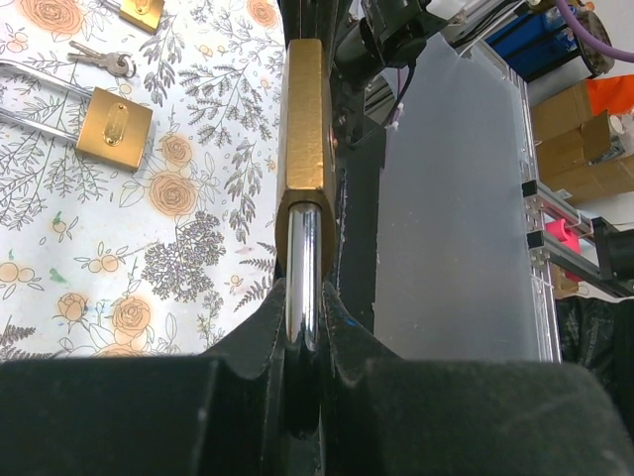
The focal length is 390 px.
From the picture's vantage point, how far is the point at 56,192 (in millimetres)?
278

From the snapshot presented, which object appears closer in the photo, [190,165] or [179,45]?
[190,165]

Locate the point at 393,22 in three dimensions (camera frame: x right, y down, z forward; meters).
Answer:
(0.085, -0.220, 0.387)

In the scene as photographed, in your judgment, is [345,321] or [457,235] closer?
[345,321]

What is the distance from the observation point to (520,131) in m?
0.812

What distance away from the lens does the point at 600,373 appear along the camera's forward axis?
76.6 centimetres

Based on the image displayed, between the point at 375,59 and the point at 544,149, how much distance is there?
1.895 meters

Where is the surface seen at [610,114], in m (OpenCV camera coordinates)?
(1.411, -0.594, 1.796)

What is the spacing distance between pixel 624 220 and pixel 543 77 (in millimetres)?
966

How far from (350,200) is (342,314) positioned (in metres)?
0.358

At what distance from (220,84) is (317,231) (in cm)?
34.1

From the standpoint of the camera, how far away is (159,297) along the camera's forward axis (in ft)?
0.995

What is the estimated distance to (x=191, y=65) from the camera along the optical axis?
0.372m

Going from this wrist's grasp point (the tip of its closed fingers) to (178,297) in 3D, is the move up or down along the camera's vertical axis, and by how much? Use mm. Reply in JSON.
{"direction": "down", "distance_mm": 27}

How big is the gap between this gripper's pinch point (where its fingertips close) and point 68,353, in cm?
20.3

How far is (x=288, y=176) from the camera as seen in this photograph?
0.090 metres

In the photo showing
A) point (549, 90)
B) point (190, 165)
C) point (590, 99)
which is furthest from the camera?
point (549, 90)

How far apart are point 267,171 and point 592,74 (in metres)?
2.286

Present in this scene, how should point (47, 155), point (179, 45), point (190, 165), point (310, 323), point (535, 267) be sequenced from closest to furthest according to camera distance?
point (310, 323) < point (47, 155) < point (190, 165) < point (179, 45) < point (535, 267)

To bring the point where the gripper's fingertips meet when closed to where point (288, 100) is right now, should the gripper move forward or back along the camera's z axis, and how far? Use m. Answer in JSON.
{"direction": "back", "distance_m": 0.048}

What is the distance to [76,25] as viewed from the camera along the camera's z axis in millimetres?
316

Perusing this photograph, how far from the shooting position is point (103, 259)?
0.286m

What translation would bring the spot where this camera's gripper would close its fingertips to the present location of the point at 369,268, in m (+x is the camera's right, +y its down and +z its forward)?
(0.071, 0.012, 0.297)

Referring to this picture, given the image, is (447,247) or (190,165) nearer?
(190,165)

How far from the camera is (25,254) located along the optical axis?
259 millimetres

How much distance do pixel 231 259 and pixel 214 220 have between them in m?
0.038

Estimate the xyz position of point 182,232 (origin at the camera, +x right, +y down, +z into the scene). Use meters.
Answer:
(-0.106, -0.008, 0.327)
